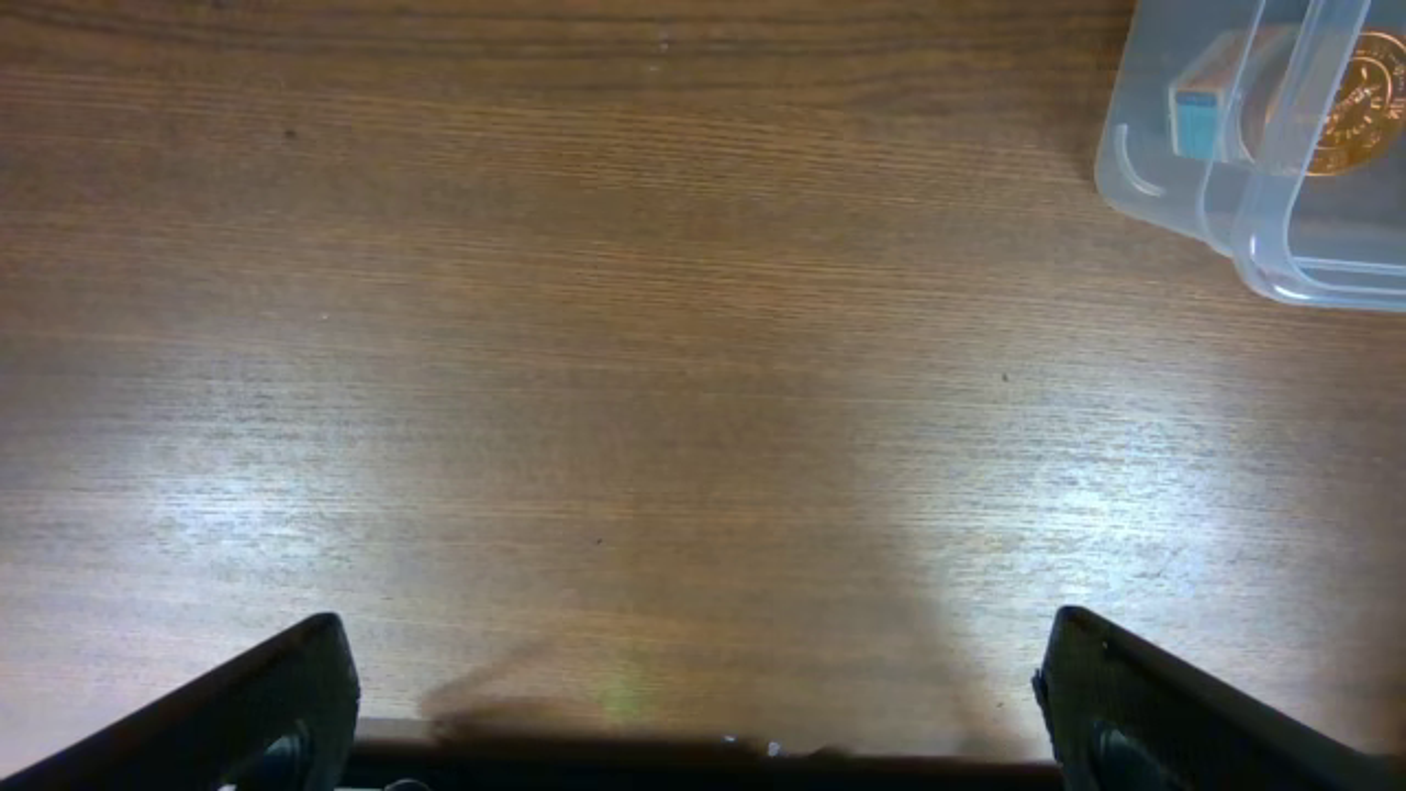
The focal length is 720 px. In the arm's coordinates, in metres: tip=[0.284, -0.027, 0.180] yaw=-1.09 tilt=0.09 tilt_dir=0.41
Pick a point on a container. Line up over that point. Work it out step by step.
Container: pixel (1253, 152)
Where the gripper would land: (701, 306)
Gap right in the picture ~ 0.128 m
Gap up in the picture ~ 0.061 m
Picture right, in the arm's axes = (cos(yaw), sin(yaw)) = (cos(-1.09), sin(-1.09)) = (0.462, -0.887)
Picture up, in the arm's axes = (-sin(yaw), cos(yaw)) = (0.887, 0.462)
Move = gap right * picture right + gap up * picture up = 0.128 * (0.462, -0.887) + 0.061 * (0.887, 0.462) = (0.113, -0.085) m
New position = tip + move = (0.284, -0.027) + (0.113, -0.085) = (0.397, -0.112) m
Length of the move = sqrt(0.113**2 + (-0.085)**2) = 0.141 m
Lined up before moving (within 0.02 m)? 0.141 >= 0.02, so no
